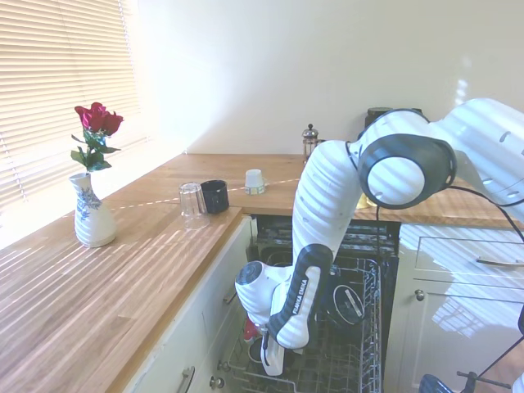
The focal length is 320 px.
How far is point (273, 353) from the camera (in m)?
0.74
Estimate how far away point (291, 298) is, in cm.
63.6
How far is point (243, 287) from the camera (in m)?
0.70
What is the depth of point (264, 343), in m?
0.75
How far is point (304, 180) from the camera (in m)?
0.60
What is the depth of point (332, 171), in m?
0.55
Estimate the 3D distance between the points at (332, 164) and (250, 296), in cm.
34.8
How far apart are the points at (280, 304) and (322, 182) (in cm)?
27.9
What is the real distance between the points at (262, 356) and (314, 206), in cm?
39.9
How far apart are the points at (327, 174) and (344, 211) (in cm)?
8.0
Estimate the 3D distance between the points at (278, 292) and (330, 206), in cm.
24.3
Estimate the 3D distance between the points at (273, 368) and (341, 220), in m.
0.40
